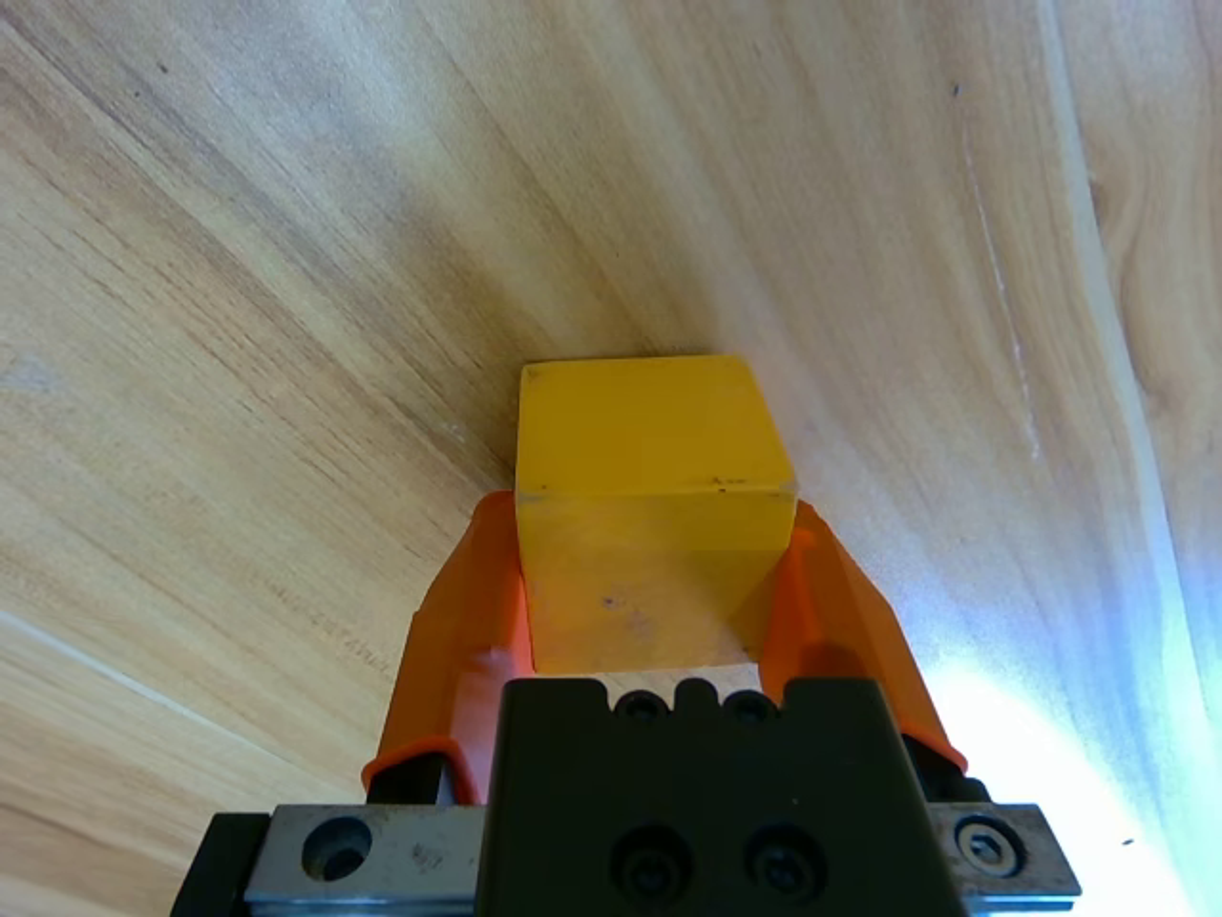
Q1. Give the depth of the yellow cube relative to the camera. In mm, please. Digits only.
A1. 110

Q2. For a two-finger grasp, how wide is the yellow cube? In mm, please. Digits only.
A2. 42

